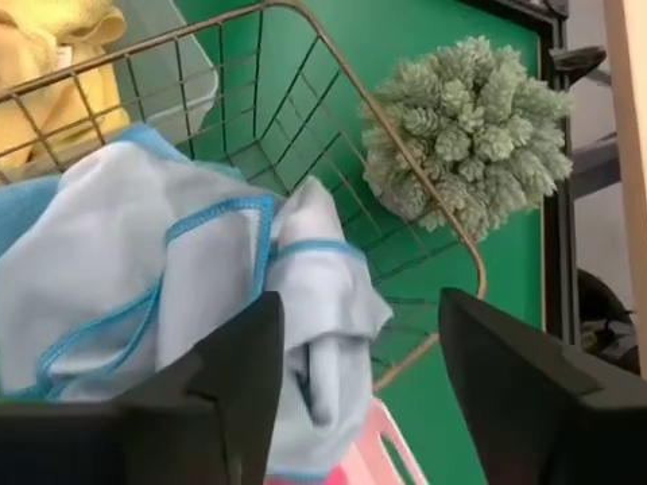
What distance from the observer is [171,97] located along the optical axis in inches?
13.23

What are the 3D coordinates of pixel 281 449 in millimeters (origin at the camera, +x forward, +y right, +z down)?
(191, -19, 91)

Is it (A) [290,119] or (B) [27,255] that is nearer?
(B) [27,255]

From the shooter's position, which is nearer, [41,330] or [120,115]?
[41,330]

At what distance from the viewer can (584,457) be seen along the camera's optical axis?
0.057 m

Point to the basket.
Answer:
(344, 81)

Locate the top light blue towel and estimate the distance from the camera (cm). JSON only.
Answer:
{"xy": [155, 282], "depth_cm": 21.2}

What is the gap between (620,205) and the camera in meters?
0.517

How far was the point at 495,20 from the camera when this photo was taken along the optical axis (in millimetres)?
499

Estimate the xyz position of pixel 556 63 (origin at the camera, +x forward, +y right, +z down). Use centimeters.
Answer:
(48.7, 25.8, -19.9)

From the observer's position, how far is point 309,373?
0.634ft

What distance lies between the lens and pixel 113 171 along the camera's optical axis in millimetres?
207

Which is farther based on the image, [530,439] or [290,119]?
[290,119]

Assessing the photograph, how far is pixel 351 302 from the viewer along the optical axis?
0.193 meters

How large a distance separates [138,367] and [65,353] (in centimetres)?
3.4

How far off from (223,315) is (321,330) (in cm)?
5.3

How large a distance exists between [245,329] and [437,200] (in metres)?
0.212

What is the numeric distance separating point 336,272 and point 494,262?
0.280m

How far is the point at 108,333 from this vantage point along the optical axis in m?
0.209
